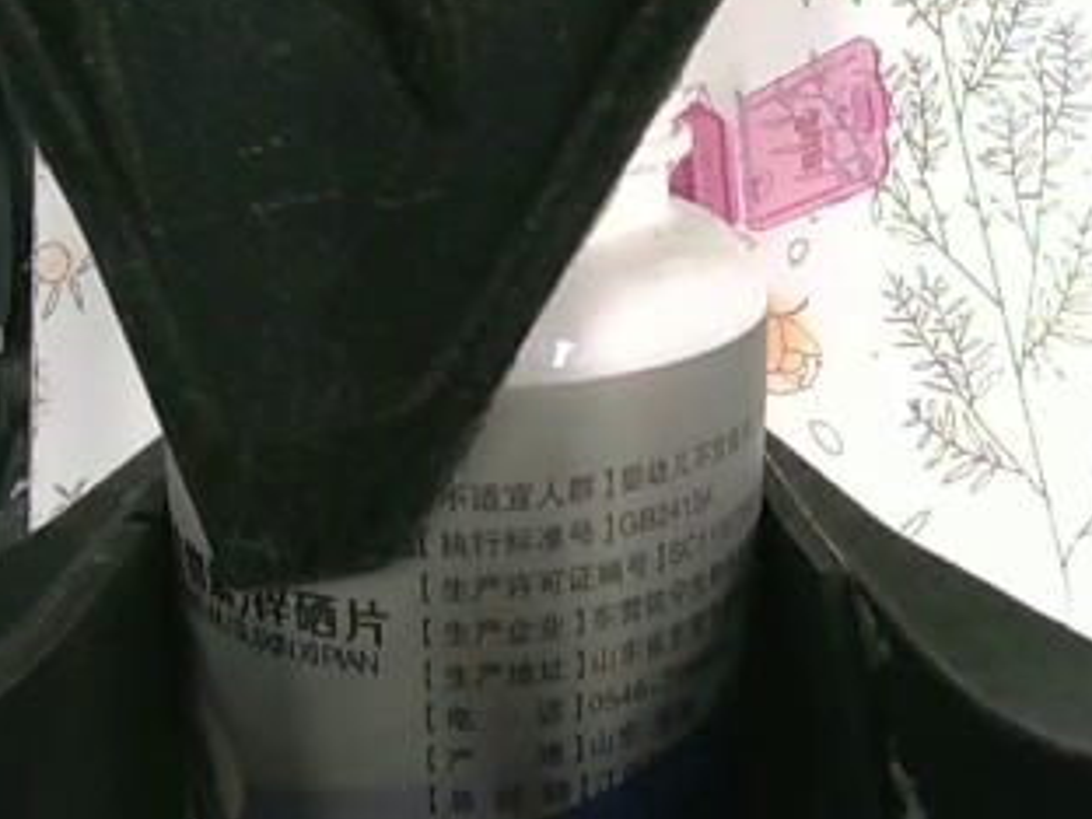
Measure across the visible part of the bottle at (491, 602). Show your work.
Physical size ≈ 4.4 cm
Edges: (187, 602), (747, 602)
Size in pixels = 747 − 187 = 560 px
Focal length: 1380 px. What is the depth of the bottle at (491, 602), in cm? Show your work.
Distance = focal length × physical size ÷ size in pixels = 1380 × 4.4 ÷ 560 = 10.8 cm
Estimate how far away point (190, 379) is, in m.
0.086
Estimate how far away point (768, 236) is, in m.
0.292
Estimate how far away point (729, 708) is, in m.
0.111
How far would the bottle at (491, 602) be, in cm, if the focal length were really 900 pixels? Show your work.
Distance = focal length × physical size ÷ size in pixels = 900 × 4.4 ÷ 560 = 7.1 cm
